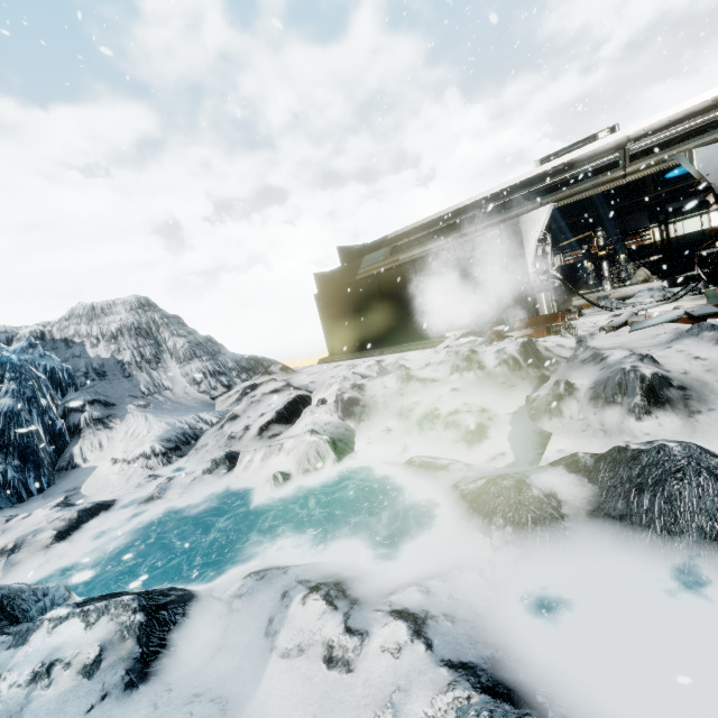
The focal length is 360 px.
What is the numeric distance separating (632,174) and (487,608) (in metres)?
9.40

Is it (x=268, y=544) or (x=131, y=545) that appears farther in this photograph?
(x=131, y=545)

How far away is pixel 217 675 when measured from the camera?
8.87 ft

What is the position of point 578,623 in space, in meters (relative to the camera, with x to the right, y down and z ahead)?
(1.64, 1.98, 2.69)

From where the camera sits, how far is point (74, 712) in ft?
8.35

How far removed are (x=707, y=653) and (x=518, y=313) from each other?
830 centimetres

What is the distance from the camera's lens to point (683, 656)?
2328 mm

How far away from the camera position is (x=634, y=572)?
2.89 metres

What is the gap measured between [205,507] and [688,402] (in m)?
7.05

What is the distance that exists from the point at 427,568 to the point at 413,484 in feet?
5.48

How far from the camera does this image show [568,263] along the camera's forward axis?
1614 centimetres

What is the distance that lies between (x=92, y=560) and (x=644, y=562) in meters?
6.79

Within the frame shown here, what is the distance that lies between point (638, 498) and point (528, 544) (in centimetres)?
103

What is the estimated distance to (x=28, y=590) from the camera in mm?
3975

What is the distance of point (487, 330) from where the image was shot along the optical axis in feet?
32.8

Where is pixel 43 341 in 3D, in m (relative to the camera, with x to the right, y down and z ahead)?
(-12.58, -0.69, 14.30)

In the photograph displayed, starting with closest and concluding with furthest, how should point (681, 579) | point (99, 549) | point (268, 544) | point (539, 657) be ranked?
point (539, 657) < point (681, 579) < point (268, 544) < point (99, 549)

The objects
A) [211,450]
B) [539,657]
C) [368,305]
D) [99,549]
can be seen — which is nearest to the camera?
[539,657]

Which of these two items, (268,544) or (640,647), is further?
(268,544)

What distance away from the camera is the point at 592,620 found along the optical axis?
2.69 meters

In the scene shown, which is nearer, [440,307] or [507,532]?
[507,532]

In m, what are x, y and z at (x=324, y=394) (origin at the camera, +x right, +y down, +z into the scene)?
(-0.81, 0.84, 8.52)

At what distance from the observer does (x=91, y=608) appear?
325cm
